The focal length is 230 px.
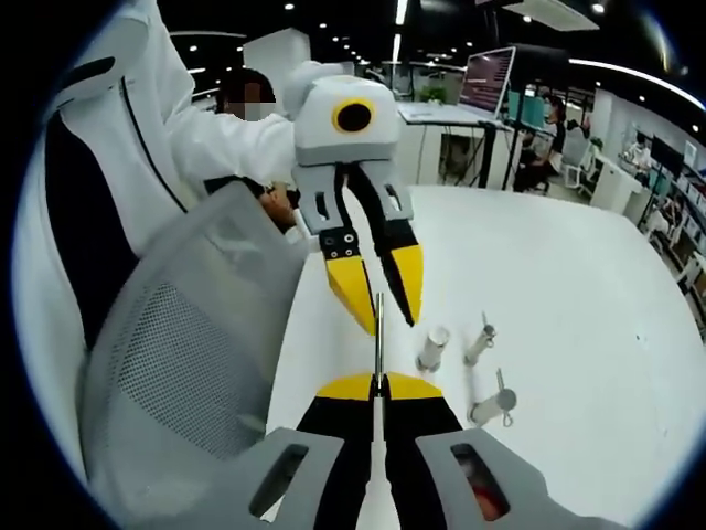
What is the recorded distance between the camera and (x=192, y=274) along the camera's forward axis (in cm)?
19.8

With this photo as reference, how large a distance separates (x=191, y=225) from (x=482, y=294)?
14.69 inches

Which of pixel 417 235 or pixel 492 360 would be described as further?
pixel 417 235

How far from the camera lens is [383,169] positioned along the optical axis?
16.9 centimetres

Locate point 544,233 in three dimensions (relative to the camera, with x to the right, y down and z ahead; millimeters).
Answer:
(379, -81, 397)

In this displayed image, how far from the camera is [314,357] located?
0.808 feet

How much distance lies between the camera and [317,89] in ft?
0.363

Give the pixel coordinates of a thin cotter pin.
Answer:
(378, 338)

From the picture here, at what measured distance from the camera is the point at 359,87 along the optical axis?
0.112 meters

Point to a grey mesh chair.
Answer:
(186,364)

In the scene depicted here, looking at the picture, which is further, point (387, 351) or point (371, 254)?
point (371, 254)

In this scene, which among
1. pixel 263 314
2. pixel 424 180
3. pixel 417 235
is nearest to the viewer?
pixel 263 314

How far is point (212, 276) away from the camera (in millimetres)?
222

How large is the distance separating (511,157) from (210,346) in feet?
6.649

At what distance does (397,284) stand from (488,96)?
2.220ft

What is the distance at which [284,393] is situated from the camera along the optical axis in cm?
21.4

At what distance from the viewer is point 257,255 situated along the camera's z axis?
0.288m

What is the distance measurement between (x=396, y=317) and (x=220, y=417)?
240 mm

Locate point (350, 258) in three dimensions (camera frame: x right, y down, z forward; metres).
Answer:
(-0.010, -0.007, 0.134)
